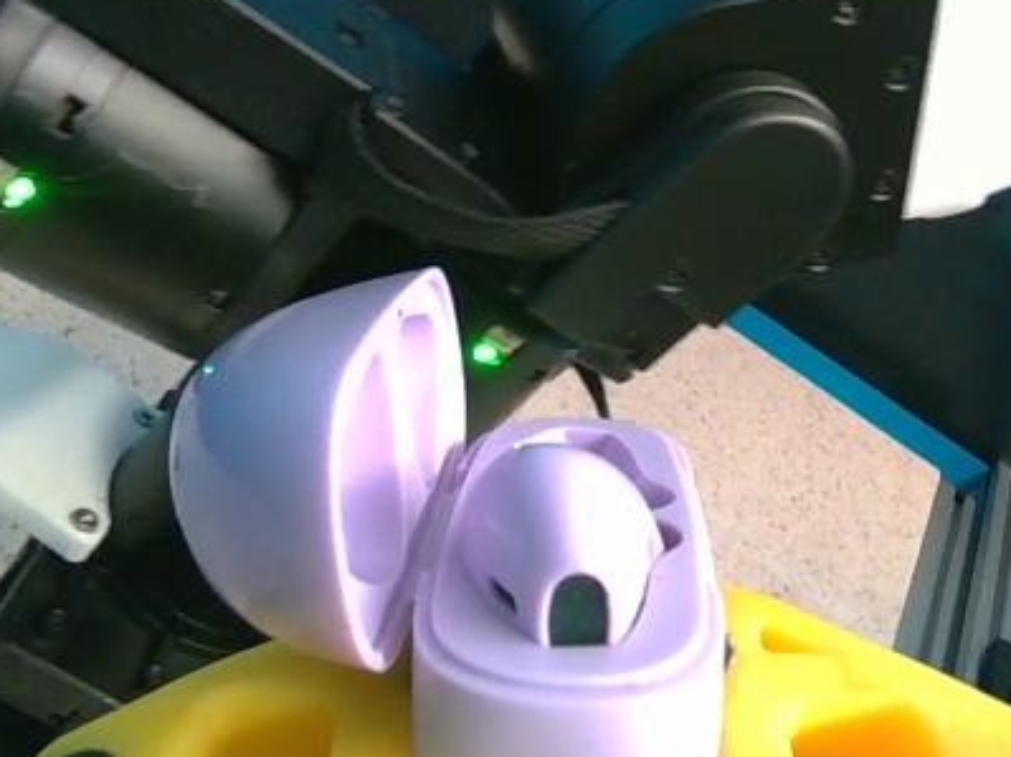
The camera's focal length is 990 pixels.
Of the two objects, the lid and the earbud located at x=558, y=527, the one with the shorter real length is the earbud.
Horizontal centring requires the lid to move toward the right.
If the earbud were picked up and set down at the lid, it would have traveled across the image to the left.
